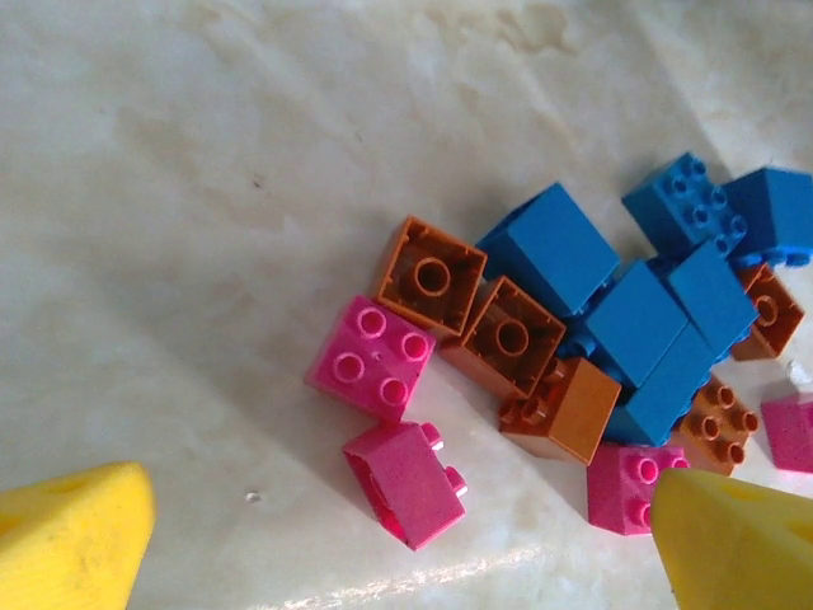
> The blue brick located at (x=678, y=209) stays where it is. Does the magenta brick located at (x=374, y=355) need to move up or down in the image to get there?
up
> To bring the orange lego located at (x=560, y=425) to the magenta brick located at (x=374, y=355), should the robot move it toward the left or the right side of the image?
left
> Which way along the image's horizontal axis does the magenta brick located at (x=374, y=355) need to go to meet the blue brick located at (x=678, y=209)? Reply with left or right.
right
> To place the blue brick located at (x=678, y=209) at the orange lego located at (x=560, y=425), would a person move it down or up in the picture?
down
